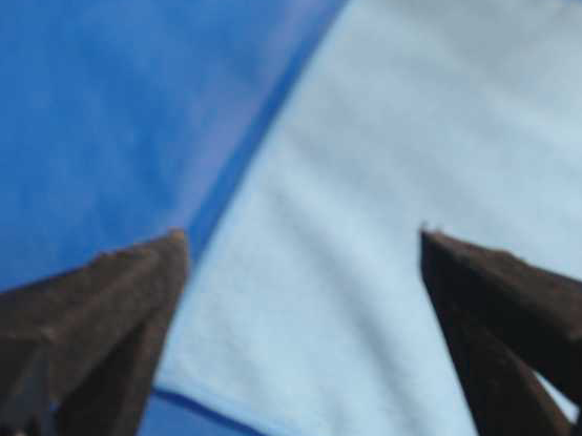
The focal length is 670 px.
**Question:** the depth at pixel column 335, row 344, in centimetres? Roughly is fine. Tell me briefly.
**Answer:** 25 cm.

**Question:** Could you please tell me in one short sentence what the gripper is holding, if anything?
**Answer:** The gripper doesn't appear to be holding anything, as its jaws are open and apart.

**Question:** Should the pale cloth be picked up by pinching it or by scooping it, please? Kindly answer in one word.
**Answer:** Pinching

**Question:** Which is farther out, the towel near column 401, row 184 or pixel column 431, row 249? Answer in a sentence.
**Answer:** The towel near column 401, row 184 is the farther one.

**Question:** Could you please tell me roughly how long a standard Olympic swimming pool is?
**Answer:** 50 metres long

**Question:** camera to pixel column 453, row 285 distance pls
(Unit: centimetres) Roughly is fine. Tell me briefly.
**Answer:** Looks like 13 cm.

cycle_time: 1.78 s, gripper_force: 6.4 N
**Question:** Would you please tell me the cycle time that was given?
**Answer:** 1.78 s

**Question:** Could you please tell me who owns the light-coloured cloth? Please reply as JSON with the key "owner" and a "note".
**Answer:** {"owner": null, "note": "The photo can't show who owns the cloth."}

